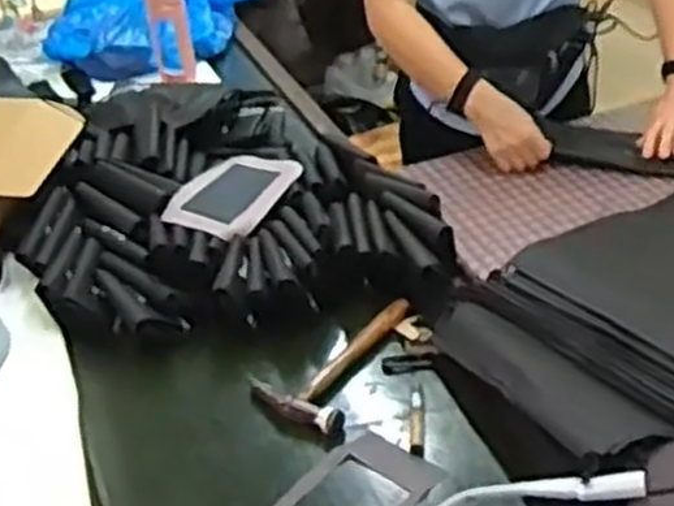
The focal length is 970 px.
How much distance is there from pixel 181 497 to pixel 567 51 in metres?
0.920

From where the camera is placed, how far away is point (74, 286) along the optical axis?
1.224 m

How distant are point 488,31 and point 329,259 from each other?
0.505 m

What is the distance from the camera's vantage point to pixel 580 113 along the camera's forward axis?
63.62 inches

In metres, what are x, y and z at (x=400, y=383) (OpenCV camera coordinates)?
(0.074, 0.152, 1.123)

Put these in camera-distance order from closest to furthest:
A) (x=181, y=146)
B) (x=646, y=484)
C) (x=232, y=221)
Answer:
(x=646, y=484), (x=232, y=221), (x=181, y=146)

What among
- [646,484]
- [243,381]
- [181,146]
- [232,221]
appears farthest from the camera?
[181,146]

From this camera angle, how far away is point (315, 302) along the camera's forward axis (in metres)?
1.200

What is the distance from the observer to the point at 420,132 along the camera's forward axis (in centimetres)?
162.4

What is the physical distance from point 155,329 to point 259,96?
615 millimetres

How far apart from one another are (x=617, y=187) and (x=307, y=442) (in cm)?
60.4

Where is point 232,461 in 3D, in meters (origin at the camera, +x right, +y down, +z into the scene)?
(-0.114, 0.226, 1.047)

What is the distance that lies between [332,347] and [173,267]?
225 millimetres

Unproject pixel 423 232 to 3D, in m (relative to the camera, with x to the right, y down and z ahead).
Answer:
(0.110, -0.026, 1.234)

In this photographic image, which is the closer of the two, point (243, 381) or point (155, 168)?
point (243, 381)

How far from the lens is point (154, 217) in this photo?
1302mm

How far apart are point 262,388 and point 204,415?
0.078m

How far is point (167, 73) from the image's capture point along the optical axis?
181.2 centimetres

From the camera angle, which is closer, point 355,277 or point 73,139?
point 355,277

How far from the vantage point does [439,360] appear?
1.134m

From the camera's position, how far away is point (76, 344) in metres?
1.190

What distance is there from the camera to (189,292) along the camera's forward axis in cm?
121.0

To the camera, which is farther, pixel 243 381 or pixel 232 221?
pixel 232 221
